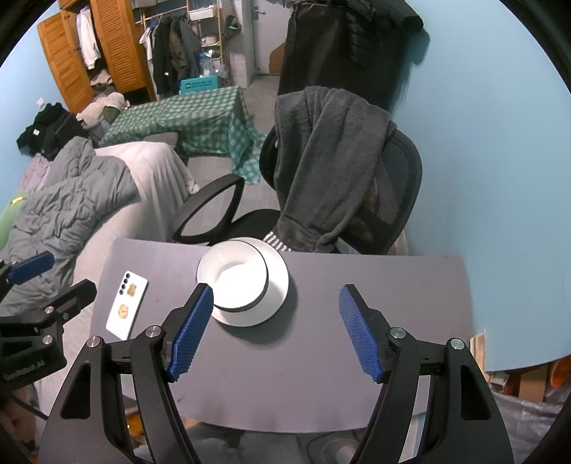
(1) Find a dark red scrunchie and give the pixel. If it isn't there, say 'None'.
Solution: None
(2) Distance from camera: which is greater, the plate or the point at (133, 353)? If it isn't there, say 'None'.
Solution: plate
